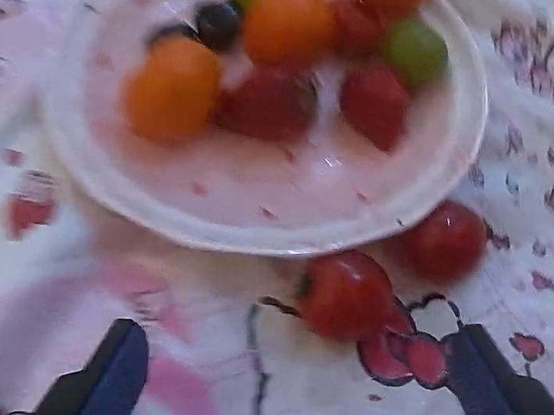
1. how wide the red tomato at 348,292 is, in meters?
0.03 meters
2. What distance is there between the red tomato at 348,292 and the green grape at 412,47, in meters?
0.12 meters
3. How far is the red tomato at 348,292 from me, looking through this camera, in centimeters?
15 centimeters
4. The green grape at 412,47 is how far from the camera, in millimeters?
200 millimeters
